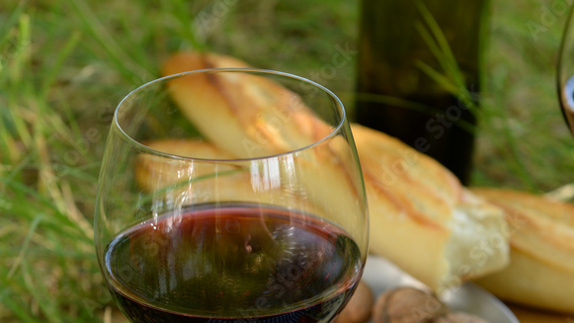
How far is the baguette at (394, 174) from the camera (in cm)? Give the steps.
Edges: (203, 52), (492, 274)
Physical span ≈ 16.8 cm
Span in pixels = √((492 − 203)² + (274 − 52)²) = 364 px
Focal length ≈ 2050 px
Depth = focal length × physical span / span in pixels = 2050 × 16.8 / 364 = 94.6 cm
